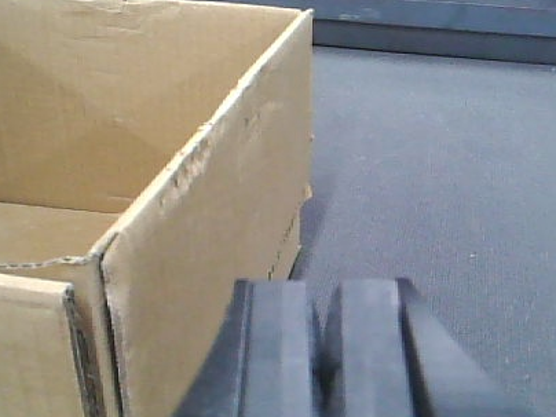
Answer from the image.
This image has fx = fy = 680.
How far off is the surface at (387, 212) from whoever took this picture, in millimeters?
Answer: 607 mm
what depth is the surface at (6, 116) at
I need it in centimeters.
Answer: 56.3 cm
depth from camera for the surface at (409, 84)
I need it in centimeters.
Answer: 89.1 cm
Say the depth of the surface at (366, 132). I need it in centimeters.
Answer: 75.9 cm
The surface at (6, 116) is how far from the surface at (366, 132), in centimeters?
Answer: 37.5 cm
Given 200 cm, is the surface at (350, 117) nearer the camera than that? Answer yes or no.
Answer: yes
